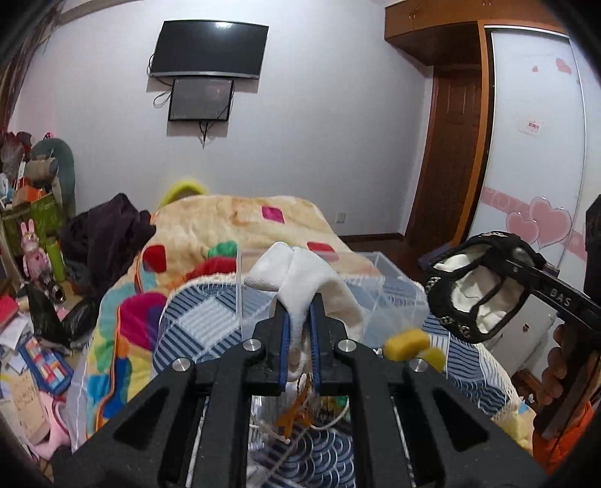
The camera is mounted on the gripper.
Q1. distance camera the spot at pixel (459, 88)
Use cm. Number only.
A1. 141.4

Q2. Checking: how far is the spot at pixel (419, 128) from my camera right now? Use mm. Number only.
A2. 1946

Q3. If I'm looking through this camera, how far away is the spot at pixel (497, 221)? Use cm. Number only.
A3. 94.8

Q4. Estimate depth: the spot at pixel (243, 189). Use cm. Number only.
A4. 156.4

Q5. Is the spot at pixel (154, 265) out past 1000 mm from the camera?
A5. No

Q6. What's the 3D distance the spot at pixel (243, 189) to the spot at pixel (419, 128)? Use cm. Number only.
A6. 185.6

